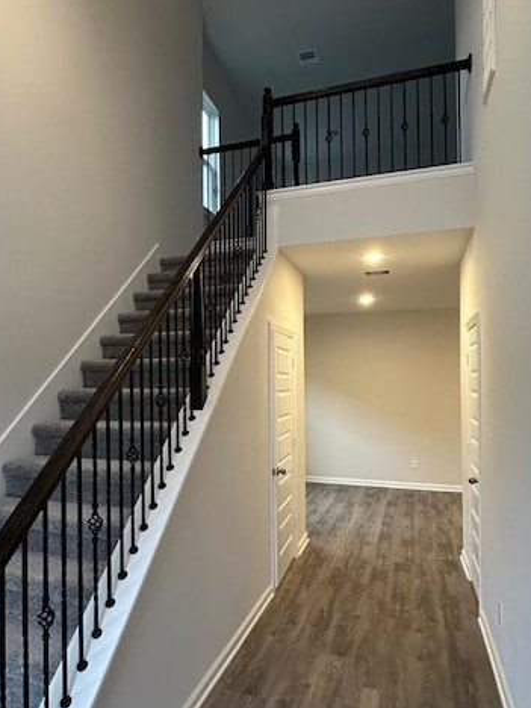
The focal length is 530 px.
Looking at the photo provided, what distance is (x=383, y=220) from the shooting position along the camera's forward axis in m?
3.94

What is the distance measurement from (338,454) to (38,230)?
615 centimetres

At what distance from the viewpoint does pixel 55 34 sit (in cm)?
340

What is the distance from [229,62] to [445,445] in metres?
6.00

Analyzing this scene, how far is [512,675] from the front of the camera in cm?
248

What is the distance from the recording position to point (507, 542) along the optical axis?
2.70 metres

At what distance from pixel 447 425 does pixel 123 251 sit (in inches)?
218

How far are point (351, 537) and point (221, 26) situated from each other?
19.6 ft

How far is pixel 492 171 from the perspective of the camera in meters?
3.08

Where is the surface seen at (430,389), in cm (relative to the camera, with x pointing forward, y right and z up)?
(795, 232, -54)

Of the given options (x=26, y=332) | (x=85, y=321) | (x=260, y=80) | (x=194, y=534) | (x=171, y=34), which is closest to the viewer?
(x=194, y=534)

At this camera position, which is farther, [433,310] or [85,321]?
[433,310]

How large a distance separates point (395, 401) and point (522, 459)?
5778mm

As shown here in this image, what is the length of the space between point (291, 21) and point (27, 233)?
4816mm

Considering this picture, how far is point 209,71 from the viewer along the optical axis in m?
6.69

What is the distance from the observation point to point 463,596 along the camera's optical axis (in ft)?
13.0

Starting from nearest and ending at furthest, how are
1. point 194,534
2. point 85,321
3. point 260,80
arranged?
1. point 194,534
2. point 85,321
3. point 260,80

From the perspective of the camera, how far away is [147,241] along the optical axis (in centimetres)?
460

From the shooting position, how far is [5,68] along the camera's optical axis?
291 cm

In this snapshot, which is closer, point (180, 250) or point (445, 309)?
point (180, 250)

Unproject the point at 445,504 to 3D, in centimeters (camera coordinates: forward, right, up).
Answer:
(705, 226, -196)

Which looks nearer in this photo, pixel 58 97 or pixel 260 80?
pixel 58 97

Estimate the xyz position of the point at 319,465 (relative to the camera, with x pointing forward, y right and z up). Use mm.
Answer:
(8342, 795, -1759)
